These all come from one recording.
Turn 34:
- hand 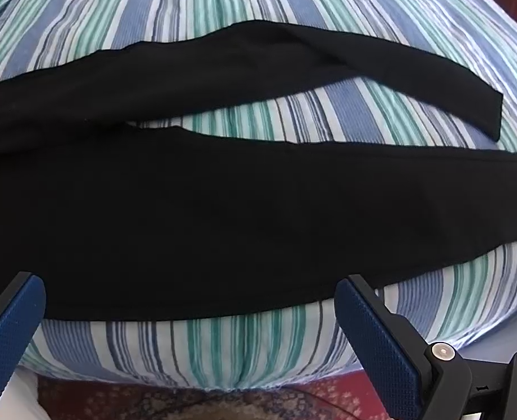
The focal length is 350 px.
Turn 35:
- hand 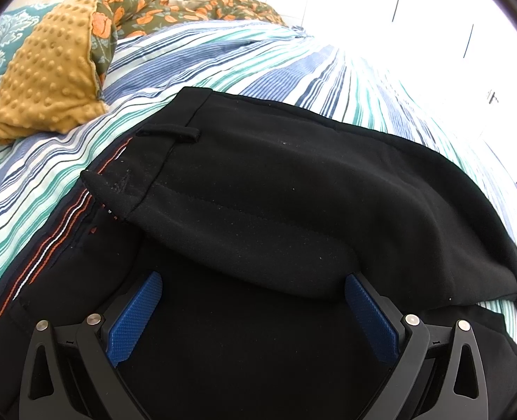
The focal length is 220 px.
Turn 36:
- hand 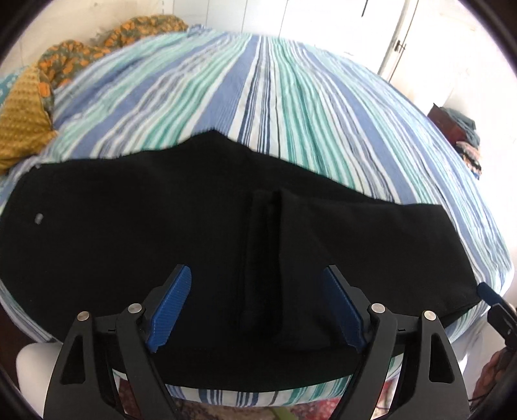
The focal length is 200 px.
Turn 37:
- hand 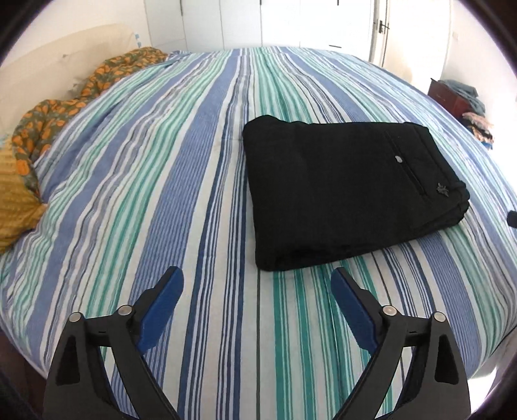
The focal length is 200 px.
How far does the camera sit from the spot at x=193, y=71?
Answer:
0.638 m
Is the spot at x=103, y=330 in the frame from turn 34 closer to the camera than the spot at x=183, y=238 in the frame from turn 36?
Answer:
no
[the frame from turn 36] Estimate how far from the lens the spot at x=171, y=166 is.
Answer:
0.195 m
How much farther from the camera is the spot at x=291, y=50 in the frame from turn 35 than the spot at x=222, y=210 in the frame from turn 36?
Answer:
0.261 m
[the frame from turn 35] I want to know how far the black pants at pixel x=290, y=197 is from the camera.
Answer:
0.113 m
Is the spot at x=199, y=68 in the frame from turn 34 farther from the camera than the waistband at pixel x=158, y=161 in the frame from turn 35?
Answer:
yes
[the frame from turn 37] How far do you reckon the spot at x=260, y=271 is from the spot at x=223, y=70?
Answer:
0.764 m
